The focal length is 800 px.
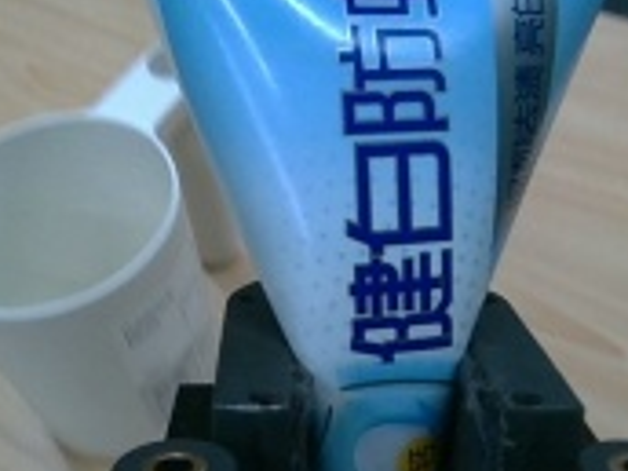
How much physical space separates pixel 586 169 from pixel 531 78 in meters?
0.285

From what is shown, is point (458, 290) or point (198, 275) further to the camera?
point (198, 275)

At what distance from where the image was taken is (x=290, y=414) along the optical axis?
0.074 metres

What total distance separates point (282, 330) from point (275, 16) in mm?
32

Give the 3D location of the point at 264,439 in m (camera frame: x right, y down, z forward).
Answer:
(-0.005, 0.019, 0.074)

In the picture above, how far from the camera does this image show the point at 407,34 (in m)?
0.075

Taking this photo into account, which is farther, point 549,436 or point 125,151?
point 125,151

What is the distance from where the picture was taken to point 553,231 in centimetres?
32.6

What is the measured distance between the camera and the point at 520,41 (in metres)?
0.077

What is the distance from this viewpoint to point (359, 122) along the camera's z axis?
0.248 feet

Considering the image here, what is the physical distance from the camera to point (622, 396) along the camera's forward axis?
276 millimetres

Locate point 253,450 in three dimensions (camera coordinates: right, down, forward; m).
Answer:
(-0.006, 0.021, 0.074)

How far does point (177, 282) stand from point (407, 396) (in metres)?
0.155

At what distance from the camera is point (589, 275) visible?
1.018ft

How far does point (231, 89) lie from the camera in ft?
0.252

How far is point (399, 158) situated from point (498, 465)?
0.031 m

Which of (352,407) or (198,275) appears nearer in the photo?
(352,407)

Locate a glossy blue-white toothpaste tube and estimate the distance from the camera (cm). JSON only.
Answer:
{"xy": [377, 129], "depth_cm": 7.6}
